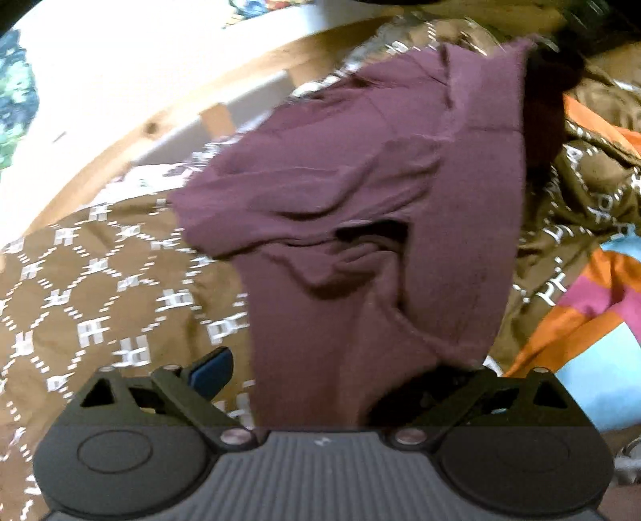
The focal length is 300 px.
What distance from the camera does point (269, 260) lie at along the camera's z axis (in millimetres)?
261

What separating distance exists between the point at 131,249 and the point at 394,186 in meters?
0.308

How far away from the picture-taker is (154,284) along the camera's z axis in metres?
0.267

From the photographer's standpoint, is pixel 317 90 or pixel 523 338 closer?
pixel 523 338

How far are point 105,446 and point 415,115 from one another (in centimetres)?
40.4

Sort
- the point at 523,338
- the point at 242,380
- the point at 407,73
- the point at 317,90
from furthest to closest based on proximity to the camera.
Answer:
the point at 317,90 → the point at 407,73 → the point at 242,380 → the point at 523,338

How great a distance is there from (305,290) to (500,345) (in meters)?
0.144

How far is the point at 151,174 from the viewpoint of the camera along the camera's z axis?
0.404 meters

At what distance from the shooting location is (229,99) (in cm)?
45.1

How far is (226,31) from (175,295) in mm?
529

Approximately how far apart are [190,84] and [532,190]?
571 mm

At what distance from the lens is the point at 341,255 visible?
231 mm

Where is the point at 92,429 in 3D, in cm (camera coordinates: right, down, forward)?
(-5.6, 3.6, 4.9)

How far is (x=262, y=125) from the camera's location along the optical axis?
0.398 m

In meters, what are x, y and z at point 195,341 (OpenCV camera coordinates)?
(-0.109, 0.052, 0.231)

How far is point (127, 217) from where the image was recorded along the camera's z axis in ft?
1.136

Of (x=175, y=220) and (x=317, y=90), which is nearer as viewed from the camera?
(x=175, y=220)

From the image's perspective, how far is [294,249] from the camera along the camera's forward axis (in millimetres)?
252

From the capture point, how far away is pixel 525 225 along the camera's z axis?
0.201 meters

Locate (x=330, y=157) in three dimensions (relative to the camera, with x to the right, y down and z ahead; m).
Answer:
(0.006, -0.135, 0.313)

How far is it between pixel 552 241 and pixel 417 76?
11.96 inches

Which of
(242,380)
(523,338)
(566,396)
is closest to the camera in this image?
(566,396)

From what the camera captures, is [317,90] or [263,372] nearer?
[263,372]
